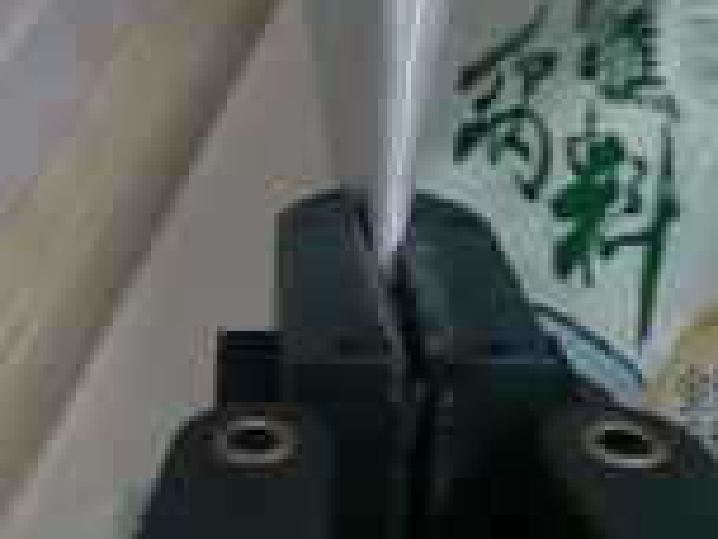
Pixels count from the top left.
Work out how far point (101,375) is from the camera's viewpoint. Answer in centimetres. 19.6 cm.
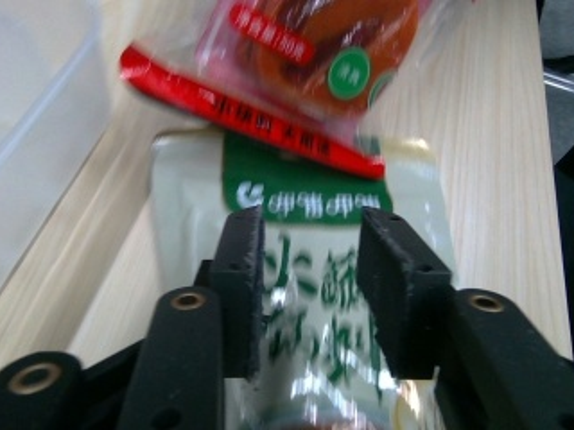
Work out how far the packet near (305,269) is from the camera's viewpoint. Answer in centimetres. 14.8 cm.
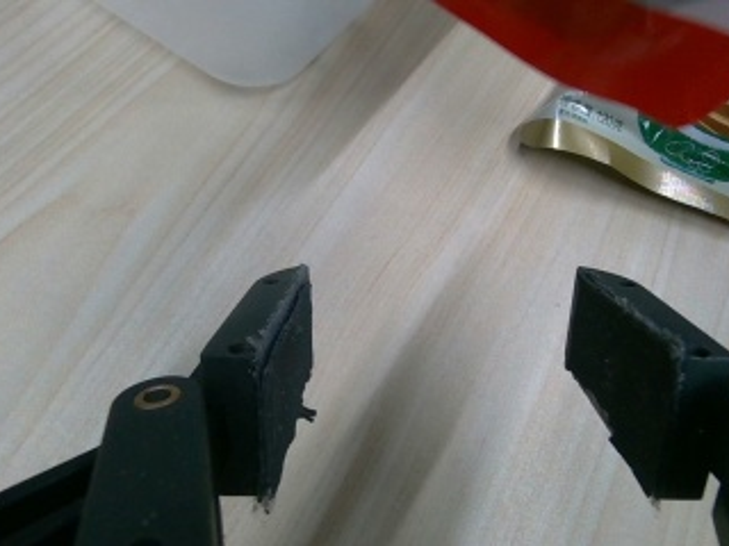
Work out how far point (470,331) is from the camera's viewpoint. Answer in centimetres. 14.8 cm.
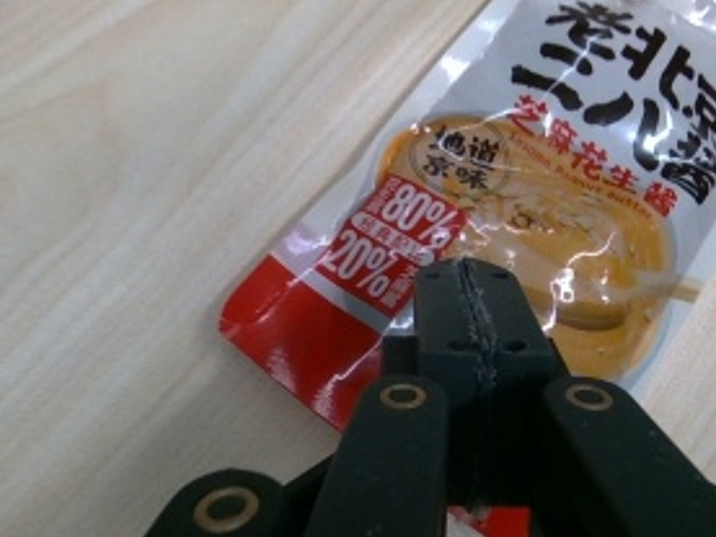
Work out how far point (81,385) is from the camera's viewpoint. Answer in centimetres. 12.9 cm.
